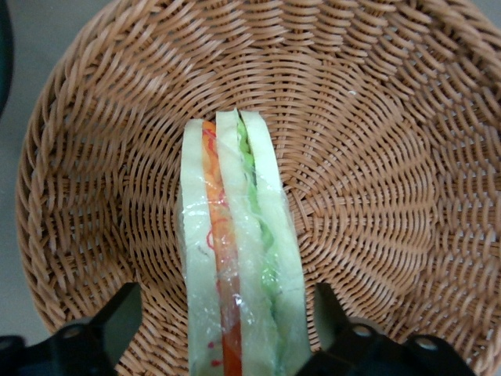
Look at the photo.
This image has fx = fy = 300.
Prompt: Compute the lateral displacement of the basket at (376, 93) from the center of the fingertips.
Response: right: 9.1 cm

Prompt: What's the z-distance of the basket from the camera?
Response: 19.2 cm

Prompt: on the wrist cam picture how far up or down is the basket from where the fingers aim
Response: up: 10.9 cm

